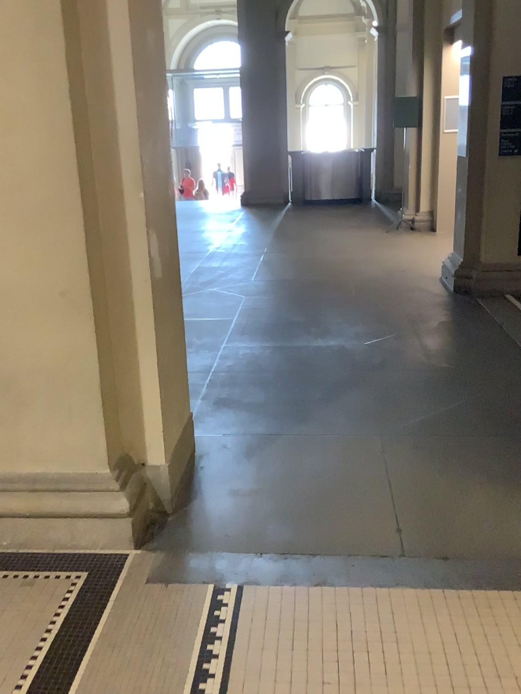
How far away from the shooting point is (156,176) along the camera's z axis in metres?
2.92

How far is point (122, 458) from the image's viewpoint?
2.85m

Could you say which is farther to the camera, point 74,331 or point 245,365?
point 245,365

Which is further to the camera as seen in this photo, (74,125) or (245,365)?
(245,365)

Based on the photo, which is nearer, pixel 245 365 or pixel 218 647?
pixel 218 647

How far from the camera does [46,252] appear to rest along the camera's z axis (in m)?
2.50

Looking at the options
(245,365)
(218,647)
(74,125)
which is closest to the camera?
(218,647)

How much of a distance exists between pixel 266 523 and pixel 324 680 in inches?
35.0

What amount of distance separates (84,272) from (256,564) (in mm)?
1216

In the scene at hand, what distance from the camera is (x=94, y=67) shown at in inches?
97.8

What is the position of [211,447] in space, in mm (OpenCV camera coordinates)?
(-241, 496, 3599)

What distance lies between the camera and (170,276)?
9.95ft

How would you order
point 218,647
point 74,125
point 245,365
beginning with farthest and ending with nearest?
point 245,365
point 74,125
point 218,647

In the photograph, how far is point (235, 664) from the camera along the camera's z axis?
84.2 inches

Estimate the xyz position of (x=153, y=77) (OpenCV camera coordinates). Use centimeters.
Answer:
(-43, -107, 287)

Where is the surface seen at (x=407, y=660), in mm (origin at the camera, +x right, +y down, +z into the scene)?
(421, 900, 2125)

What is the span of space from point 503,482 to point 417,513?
49cm

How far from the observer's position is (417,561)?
2610mm

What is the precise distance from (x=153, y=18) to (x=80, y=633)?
88.4 inches

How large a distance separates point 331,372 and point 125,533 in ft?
7.19

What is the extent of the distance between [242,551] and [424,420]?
1500 mm

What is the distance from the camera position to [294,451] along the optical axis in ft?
11.6

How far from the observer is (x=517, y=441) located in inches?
140
